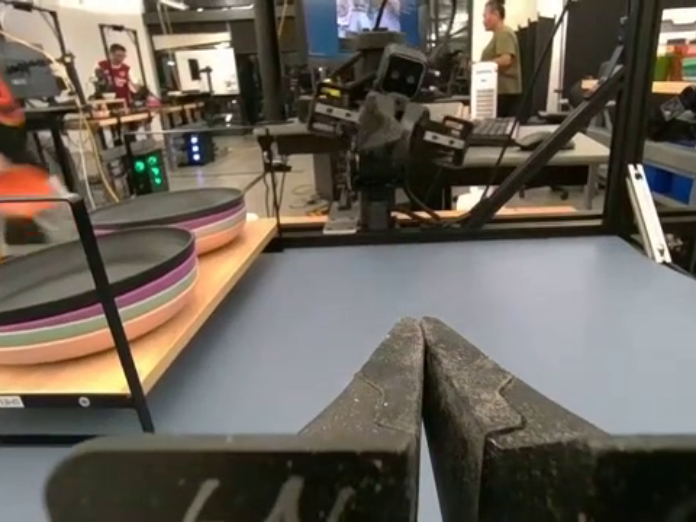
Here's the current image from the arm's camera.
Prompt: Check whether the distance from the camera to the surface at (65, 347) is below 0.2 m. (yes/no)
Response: No.

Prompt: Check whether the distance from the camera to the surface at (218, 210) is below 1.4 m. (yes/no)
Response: Yes.

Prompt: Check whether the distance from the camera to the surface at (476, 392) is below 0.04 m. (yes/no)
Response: No.

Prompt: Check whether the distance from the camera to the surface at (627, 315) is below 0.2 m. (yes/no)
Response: No.

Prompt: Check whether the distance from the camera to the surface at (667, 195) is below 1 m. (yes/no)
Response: No.

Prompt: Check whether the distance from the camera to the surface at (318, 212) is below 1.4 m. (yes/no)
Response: Yes.

